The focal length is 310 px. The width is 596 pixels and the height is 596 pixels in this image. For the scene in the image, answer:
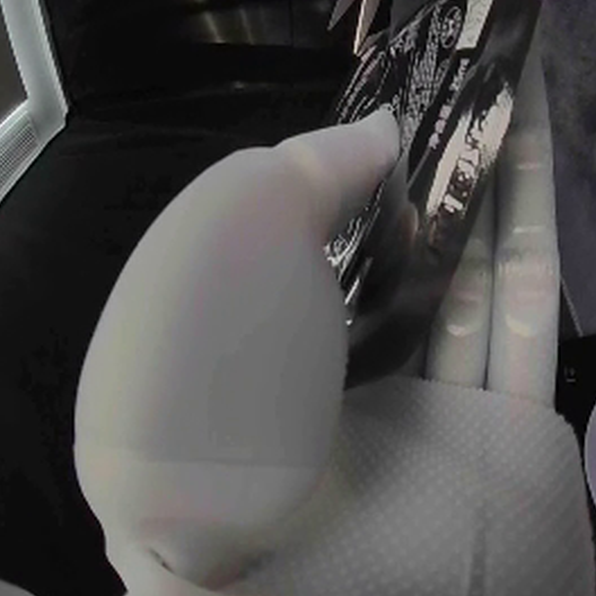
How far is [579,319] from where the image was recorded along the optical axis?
0.188 m

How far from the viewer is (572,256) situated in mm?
188

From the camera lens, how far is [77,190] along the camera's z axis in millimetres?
1082

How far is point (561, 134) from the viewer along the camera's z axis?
0.571ft

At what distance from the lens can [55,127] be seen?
1.276m

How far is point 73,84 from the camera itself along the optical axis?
48.93 inches

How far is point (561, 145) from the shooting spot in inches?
6.98
